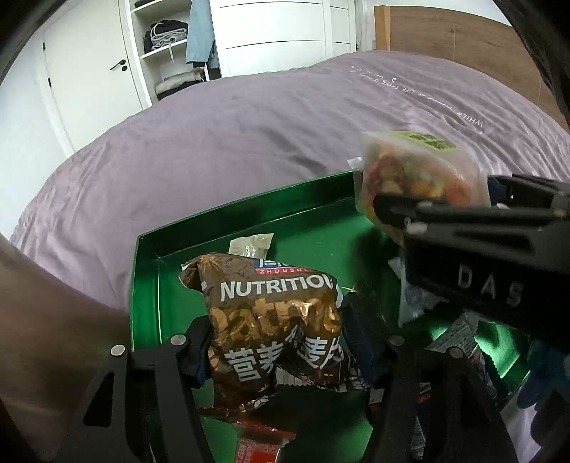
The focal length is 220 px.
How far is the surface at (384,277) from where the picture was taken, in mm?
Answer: 143 millimeters
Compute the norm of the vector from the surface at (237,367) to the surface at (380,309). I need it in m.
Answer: 0.101 meters
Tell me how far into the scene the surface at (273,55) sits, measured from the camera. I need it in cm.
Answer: 94.0 centimeters
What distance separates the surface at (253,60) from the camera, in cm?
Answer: 93.1 centimeters
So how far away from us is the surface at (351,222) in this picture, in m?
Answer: 0.175 meters
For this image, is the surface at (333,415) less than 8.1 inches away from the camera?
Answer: yep
